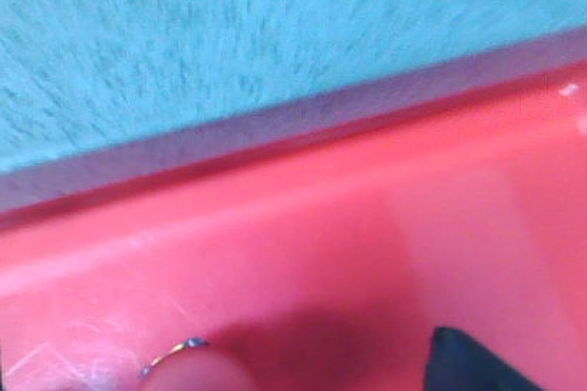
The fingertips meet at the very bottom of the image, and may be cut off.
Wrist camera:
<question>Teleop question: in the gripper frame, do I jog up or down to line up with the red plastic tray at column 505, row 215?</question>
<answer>Shift down.</answer>
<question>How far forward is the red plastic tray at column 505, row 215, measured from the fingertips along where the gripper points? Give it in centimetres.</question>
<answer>About 18.1 centimetres along the axis.</answer>
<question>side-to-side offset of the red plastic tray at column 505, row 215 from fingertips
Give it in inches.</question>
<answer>It comes to 4.7 inches right.</answer>
